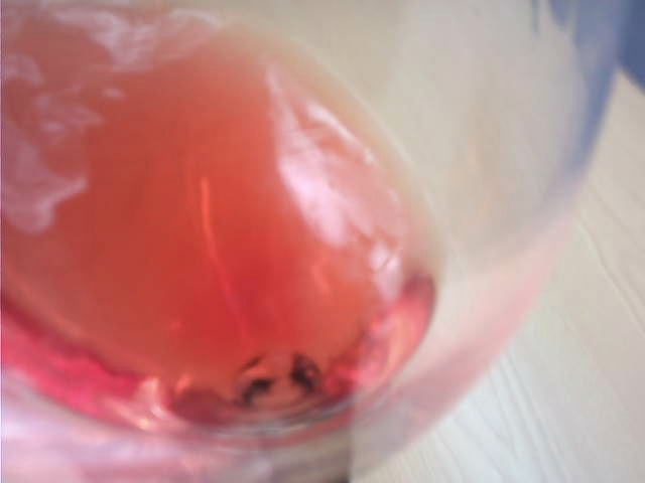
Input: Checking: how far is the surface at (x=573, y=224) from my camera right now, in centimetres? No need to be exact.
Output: 41 centimetres.
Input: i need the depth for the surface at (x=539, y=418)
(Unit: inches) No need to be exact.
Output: 12 inches.
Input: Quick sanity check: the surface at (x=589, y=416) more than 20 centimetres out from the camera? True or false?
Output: True.
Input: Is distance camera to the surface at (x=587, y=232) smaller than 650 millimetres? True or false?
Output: True.
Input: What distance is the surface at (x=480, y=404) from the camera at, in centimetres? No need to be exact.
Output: 31 centimetres.
